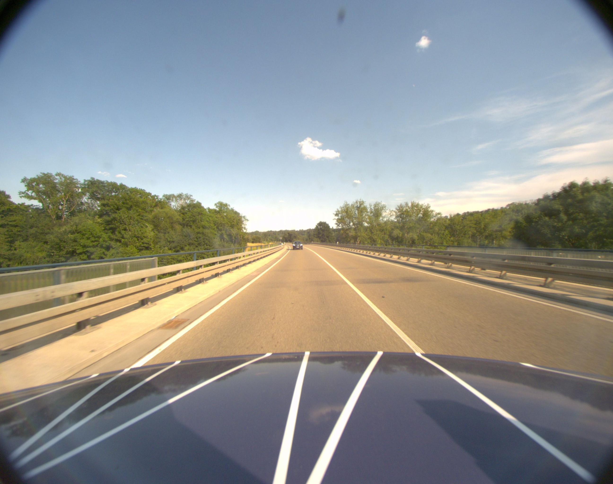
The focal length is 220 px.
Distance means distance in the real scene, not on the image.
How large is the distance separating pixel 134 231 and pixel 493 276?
67.2 meters

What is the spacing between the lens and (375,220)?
76.1 meters

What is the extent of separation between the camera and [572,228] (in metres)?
20.8

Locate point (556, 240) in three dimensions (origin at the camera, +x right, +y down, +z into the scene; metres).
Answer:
(24.62, -0.36, 21.27)

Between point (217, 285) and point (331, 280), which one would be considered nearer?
point (217, 285)

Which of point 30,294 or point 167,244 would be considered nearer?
point 30,294

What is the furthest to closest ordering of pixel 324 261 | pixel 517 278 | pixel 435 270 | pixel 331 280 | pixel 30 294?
pixel 324 261, pixel 435 270, pixel 331 280, pixel 517 278, pixel 30 294

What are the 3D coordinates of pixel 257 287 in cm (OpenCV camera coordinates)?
(-190, 161, 806)

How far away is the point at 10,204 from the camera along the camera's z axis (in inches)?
2450

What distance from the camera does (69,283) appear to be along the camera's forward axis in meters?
4.15

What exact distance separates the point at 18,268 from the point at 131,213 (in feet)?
65.4

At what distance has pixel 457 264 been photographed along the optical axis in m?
8.97

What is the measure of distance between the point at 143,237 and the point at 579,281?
5994cm

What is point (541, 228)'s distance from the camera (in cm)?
2166

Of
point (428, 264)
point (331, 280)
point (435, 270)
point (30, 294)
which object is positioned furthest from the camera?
point (428, 264)

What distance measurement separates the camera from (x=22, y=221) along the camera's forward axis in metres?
59.0

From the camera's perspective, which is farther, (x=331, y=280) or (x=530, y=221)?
(x=530, y=221)

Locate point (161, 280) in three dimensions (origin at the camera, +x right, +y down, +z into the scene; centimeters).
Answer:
(-360, 88, 528)

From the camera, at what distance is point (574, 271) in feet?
17.1

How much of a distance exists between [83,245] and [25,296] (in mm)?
55318

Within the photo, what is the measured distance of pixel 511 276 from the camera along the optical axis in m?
6.52

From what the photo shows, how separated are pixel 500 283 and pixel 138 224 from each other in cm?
6002

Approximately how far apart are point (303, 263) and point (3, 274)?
5927 centimetres
